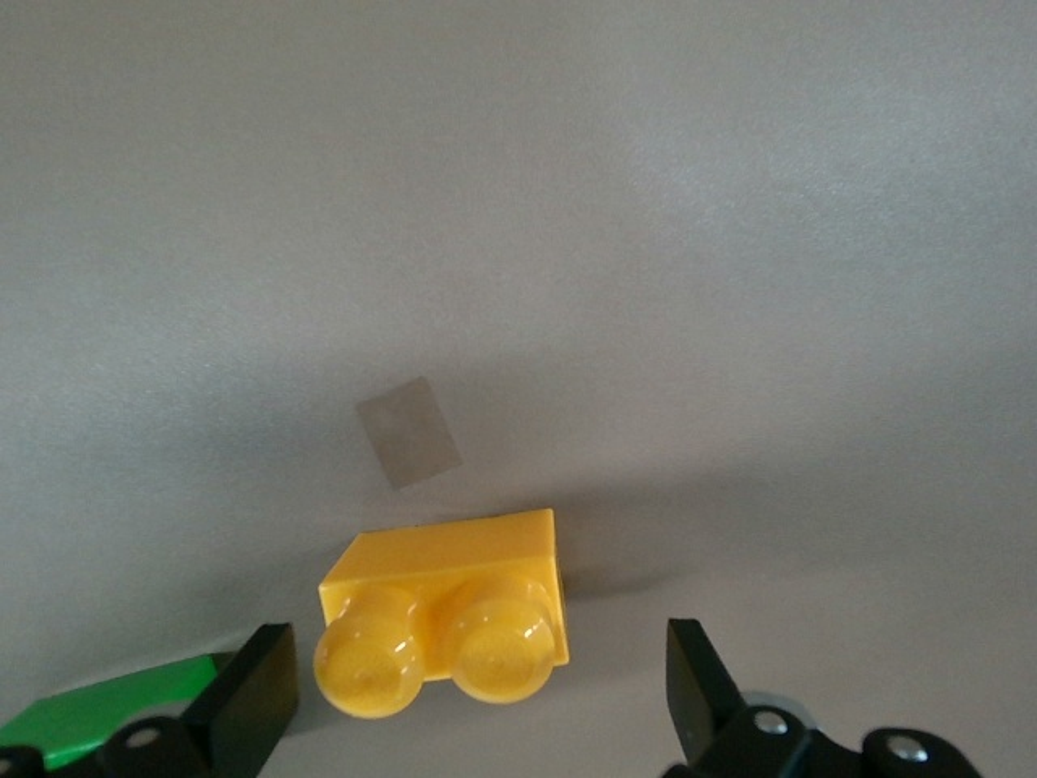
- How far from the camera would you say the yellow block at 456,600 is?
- Depth: 16.0 centimetres.
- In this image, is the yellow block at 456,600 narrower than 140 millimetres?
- yes
